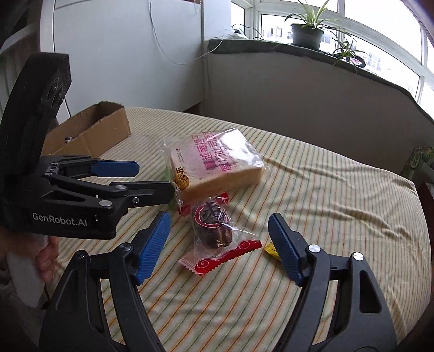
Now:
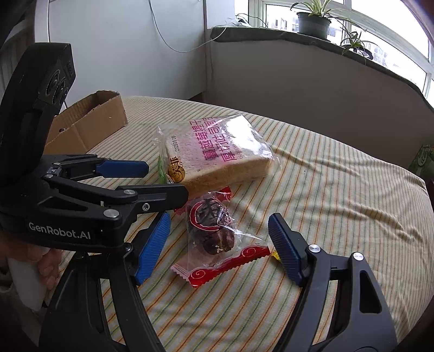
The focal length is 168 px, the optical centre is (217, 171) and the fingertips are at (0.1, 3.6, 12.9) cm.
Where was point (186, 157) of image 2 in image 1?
[189, 167]
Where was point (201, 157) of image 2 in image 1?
[202, 167]
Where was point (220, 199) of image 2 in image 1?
[219, 203]
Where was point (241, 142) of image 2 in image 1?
[236, 154]
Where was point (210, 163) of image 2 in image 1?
[210, 172]
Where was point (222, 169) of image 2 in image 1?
[221, 177]
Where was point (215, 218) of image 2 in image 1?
[216, 217]
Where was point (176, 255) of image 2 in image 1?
[182, 250]
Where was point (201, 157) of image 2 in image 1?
[202, 168]
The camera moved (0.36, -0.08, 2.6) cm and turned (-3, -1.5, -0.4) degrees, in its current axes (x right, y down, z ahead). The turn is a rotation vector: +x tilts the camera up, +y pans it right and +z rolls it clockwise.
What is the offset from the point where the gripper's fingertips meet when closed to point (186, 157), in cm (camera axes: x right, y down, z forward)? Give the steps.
In image 1: (189, 167)
Lens distortion: small
Corrected for the turn = (189, 167) rotated by (3, 1.5, 0.4) degrees = (193, 158)
Disparity in x = 193 - 186 = 7 px, too small to triangulate
Estimated depth ≈ 15.0 cm
Right of the camera = (x - centre x) * depth / focal length = (186 - 217) * 15.0 / 168 = -2.8 cm
Down from the camera = (y - centre y) * depth / focal length = (157 - 171) * 15.0 / 168 = -1.2 cm
Offset = (right, down, depth) - fingertips = (-2.8, -1.2, 15.0) - (0.1, 3.6, 12.9) = (-2.9, -4.8, 2.1) cm
Between the fingers? no
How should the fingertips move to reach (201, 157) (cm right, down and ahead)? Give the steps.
In image 1: (202, 167)
Lens distortion: small
Corrected for the turn = (202, 167) rotated by (3, 1.5, 0.4) degrees = (206, 158)
Disparity in x = 206 - 201 = 5 px, too small to triangulate
Estimated depth ≈ 15.3 cm
Right of the camera = (x - centre x) * depth / focal length = (201 - 217) * 15.3 / 168 = -1.5 cm
Down from the camera = (y - centre y) * depth / focal length = (157 - 171) * 15.3 / 168 = -1.3 cm
Offset = (right, down, depth) - fingertips = (-1.5, -1.3, 15.3) - (0.1, 3.6, 12.9) = (-1.6, -4.9, 2.4) cm
Between the fingers? no
